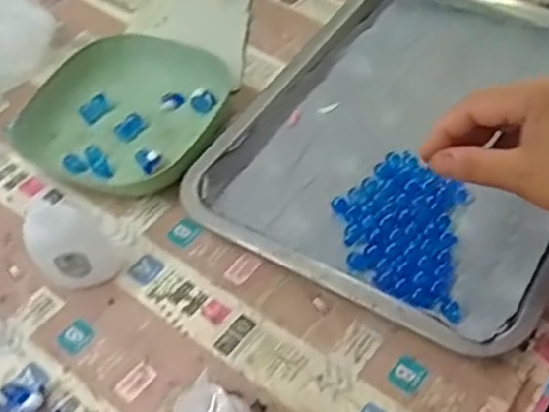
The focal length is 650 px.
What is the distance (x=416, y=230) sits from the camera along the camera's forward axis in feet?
1.414

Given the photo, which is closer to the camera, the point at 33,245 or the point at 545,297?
the point at 545,297

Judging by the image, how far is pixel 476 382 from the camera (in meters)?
0.368

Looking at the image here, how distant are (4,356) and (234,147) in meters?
0.202

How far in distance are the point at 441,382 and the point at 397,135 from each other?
0.651ft

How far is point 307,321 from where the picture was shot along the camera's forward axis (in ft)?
1.374

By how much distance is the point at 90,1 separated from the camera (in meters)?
0.655

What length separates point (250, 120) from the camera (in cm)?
50.6

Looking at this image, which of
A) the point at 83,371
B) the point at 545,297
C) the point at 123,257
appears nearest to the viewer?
the point at 545,297

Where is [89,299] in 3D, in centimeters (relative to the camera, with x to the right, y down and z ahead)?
(-11.9, 6.3, 46.2)

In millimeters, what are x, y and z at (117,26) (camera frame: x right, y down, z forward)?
(-136, -162, 635)

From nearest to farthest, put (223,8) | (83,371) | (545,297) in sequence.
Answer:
(545,297) → (83,371) → (223,8)

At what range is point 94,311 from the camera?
456 millimetres

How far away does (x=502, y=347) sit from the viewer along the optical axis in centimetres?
36.1

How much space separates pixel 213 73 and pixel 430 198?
21.4 cm

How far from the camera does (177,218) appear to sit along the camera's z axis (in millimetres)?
488

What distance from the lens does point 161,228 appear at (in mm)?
486

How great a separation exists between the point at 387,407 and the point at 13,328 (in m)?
0.249

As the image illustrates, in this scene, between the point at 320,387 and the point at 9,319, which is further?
the point at 9,319

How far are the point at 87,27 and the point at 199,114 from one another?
168mm

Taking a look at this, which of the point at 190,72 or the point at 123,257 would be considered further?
the point at 190,72

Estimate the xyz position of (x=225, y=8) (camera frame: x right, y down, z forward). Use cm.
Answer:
(-4.0, -17.8, 61.6)

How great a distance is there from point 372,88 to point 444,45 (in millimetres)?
75
